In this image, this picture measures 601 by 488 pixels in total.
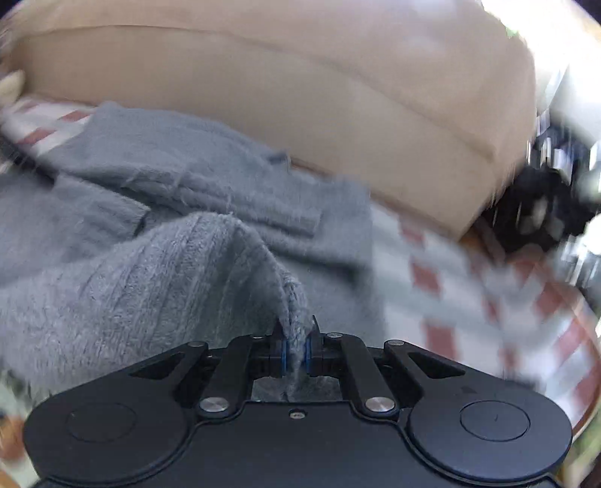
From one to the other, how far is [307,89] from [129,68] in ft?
1.32

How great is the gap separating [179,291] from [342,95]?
487 mm

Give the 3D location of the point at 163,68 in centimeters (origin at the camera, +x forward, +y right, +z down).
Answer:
(42.4, -27.2, -40.9)

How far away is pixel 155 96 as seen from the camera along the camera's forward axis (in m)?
0.47

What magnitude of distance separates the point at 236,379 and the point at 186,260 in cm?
6.9

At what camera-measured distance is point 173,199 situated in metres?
0.28

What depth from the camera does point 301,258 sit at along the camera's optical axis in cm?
30.1

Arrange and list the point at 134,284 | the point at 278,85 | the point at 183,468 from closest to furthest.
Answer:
the point at 183,468
the point at 134,284
the point at 278,85

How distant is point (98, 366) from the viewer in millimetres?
96

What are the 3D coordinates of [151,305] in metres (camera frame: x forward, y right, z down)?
(0.112, -0.063, 0.017)

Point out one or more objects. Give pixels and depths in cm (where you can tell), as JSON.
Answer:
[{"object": "tan cushion", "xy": [338, 113], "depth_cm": 47.5}, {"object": "sweater", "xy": [132, 282], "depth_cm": 11.2}, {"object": "checked cloth", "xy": [451, 300]}]

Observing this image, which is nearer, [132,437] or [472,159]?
[132,437]

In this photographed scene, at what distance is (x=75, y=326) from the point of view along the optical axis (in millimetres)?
99

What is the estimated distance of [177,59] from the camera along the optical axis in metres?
0.41

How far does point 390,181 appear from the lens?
22.14 inches

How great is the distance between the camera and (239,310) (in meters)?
0.13

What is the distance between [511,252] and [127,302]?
779mm

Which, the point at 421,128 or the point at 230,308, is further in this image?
the point at 421,128
